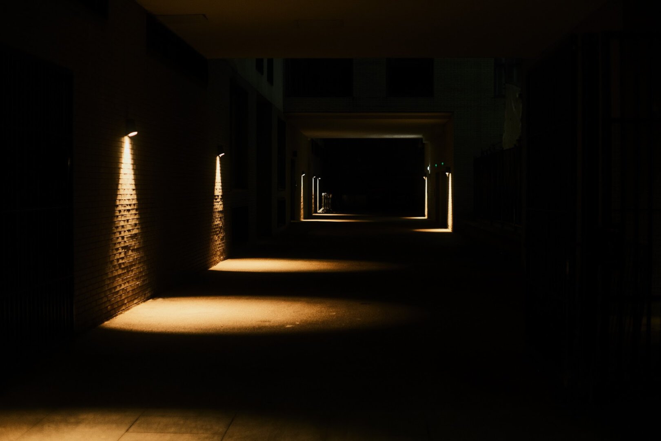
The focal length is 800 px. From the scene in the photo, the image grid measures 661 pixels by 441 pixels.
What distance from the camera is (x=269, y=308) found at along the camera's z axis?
991 centimetres

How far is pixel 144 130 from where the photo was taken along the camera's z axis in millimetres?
10477

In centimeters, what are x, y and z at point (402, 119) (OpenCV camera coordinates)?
(285, -399, 3138)

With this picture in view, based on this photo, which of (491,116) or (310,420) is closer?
(310,420)

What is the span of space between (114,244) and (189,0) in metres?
3.30

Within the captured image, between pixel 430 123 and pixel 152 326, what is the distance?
1020 inches

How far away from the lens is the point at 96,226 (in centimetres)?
852

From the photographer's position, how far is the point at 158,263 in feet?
37.3

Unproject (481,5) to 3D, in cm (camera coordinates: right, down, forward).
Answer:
(200, -285, 1057)

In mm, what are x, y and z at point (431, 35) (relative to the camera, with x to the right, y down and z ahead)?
(1563, -2853, 12289)

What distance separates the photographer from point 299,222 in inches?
1372

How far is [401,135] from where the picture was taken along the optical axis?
133ft

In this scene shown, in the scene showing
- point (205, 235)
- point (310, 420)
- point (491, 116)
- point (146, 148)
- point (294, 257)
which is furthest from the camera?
point (491, 116)

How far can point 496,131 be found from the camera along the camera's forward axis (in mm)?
28359

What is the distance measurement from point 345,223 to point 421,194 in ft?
82.3

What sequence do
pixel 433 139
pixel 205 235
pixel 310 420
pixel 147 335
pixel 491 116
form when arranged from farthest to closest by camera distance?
pixel 433 139 → pixel 491 116 → pixel 205 235 → pixel 147 335 → pixel 310 420

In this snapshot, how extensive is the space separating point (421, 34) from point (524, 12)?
5.93ft

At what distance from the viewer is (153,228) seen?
1099 centimetres

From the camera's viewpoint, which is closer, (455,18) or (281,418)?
(281,418)

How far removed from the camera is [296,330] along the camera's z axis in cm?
823

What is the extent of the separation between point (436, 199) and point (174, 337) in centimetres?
2844

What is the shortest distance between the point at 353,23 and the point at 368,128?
25.0 m

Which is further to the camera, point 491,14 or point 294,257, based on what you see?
point 294,257
